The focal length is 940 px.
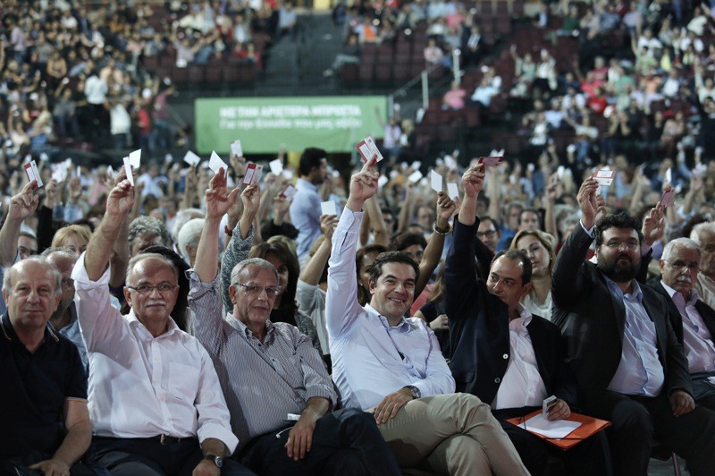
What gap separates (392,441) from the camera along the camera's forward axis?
375cm

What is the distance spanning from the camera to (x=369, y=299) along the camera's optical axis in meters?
4.71

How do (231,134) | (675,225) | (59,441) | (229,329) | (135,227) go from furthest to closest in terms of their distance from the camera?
(231,134) → (675,225) → (135,227) → (229,329) → (59,441)

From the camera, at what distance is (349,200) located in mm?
3961

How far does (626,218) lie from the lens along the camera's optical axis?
454 centimetres

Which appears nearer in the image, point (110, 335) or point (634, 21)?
point (110, 335)

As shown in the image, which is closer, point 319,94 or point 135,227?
point 135,227

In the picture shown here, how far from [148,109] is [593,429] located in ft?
43.3

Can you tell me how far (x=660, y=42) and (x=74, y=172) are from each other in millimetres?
10695

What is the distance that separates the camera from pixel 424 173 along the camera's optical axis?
14.2 metres

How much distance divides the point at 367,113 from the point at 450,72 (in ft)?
8.67

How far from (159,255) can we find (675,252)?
9.32ft

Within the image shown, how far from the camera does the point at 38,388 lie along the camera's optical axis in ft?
10.2

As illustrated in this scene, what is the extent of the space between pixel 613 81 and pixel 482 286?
42.6ft

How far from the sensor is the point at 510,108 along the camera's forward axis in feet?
53.2

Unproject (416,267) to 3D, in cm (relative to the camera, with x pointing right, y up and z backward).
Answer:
(27, -13, -418)

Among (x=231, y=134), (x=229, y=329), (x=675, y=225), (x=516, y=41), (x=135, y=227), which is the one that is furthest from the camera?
(x=516, y=41)

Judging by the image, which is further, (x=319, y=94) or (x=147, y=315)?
(x=319, y=94)

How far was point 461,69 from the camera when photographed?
17.9m

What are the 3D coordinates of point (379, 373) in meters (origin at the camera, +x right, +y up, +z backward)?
(0.09, -0.57, -3.94)

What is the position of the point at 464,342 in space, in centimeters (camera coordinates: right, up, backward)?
(48, -46, -417)

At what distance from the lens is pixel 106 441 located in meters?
3.33

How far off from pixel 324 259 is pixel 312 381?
1.01m
